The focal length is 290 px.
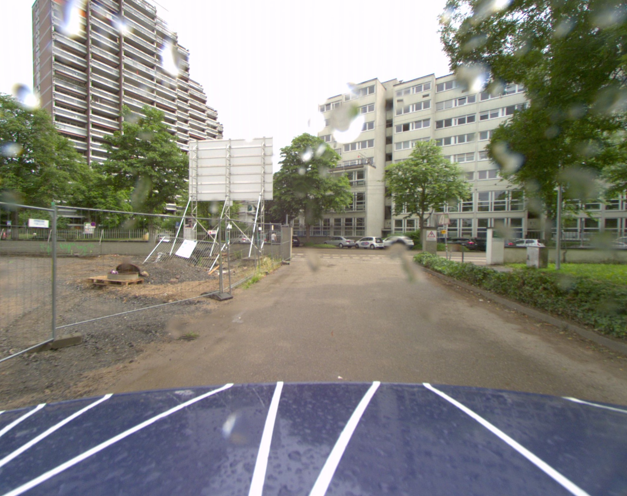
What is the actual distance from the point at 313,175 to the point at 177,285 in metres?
25.9

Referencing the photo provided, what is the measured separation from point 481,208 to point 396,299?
4218 cm

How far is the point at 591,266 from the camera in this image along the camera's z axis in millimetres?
14767

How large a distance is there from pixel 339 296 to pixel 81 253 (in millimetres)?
18094

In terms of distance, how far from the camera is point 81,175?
25.7m

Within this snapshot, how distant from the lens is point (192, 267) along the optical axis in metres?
11.1

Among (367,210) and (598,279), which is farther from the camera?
(367,210)

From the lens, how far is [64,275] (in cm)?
1015

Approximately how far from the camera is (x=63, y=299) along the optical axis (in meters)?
6.77

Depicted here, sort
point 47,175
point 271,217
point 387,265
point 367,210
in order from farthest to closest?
point 367,210
point 271,217
point 47,175
point 387,265

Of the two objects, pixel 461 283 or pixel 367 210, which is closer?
pixel 461 283

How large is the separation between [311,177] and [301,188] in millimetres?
2249

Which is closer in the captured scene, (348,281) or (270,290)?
(270,290)

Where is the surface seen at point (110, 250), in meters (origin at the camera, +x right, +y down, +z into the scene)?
(-12.88, 0.14, 16.67)

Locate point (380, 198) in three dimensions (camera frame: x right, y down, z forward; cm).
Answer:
(1030, -796, 4656)

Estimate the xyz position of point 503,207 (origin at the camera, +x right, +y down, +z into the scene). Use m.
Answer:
(26.48, -5.86, 43.89)

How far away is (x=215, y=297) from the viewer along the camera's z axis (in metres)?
7.06

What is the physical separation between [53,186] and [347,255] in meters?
24.9

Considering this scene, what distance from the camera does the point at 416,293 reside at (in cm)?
846

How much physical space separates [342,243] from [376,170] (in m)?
15.8

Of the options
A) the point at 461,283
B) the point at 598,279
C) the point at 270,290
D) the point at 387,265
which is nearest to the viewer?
the point at 270,290

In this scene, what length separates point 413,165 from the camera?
32.3 meters

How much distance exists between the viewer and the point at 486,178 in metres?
42.8
